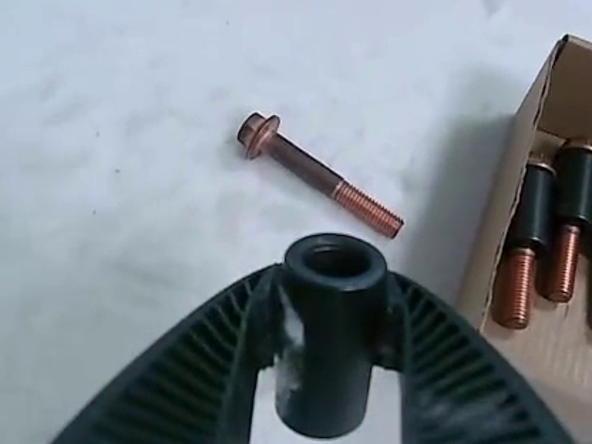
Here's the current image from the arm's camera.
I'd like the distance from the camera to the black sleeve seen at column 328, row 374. 0.121 m.
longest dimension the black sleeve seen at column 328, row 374 0.041 m.
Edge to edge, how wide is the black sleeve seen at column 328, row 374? 0.020 m.
